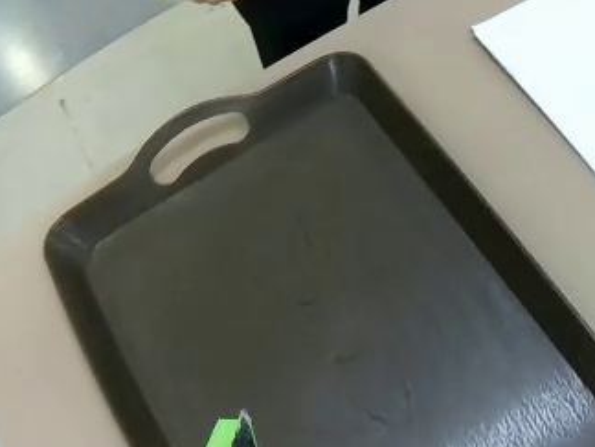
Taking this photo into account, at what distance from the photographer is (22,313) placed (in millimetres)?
493

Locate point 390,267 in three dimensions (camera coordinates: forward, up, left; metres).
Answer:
(0.449, -0.030, -0.063)

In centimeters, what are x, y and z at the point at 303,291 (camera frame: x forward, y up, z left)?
(45.4, -4.6, -0.4)

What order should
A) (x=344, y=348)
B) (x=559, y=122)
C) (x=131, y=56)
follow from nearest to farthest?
1. (x=344, y=348)
2. (x=559, y=122)
3. (x=131, y=56)

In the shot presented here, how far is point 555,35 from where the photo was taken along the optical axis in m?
0.506

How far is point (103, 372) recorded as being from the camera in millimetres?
442

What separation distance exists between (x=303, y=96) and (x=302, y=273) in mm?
141

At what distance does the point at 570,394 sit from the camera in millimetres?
391

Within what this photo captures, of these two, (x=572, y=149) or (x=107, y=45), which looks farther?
(x=107, y=45)

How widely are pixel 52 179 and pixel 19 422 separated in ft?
4.058

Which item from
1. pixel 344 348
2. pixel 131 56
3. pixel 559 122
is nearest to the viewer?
pixel 344 348

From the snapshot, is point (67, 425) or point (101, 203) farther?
point (101, 203)

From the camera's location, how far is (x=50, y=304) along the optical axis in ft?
1.614

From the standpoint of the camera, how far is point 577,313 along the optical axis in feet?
1.275

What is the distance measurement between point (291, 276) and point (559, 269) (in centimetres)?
18.6

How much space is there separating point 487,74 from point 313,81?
0.454ft

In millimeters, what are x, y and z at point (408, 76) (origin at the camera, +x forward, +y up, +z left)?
(514, 117, -87)

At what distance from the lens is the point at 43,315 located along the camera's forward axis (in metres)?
0.489

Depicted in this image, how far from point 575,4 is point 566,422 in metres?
0.350

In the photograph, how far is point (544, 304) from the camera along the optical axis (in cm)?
40.5

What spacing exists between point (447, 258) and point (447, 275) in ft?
0.039

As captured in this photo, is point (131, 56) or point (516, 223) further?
point (131, 56)

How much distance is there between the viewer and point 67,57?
1.755 meters
